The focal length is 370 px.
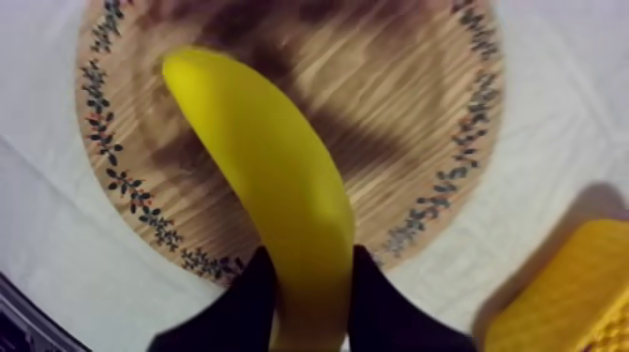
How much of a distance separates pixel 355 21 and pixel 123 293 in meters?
0.28

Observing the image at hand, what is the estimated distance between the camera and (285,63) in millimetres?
227

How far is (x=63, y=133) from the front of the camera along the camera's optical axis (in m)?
0.22

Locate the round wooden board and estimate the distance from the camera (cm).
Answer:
(402, 113), 24.0 cm

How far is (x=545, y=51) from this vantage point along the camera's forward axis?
0.786 feet

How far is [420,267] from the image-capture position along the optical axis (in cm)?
27.5

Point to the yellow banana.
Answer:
[271, 187]

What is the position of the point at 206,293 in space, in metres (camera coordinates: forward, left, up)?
(0.265, 0.093, -0.091)

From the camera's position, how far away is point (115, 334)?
10.62 inches

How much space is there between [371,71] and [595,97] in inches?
8.39

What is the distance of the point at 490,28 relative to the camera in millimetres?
220

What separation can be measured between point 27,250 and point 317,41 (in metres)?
0.31

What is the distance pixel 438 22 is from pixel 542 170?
151 mm

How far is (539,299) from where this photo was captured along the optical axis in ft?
0.85

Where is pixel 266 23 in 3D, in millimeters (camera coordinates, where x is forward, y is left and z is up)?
(220, 38, 100)

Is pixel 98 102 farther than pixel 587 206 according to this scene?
No

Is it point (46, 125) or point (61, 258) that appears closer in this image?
point (46, 125)

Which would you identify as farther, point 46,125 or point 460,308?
point 460,308

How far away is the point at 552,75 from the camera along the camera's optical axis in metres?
0.24
